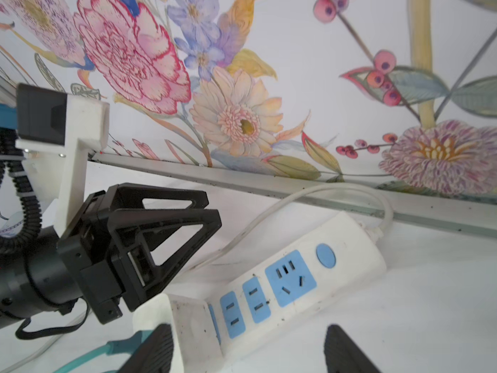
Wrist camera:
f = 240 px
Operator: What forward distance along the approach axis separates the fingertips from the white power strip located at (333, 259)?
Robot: 9.0 cm
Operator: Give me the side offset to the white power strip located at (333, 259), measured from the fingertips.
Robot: 6.6 cm right
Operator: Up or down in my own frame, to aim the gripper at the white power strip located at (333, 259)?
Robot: down
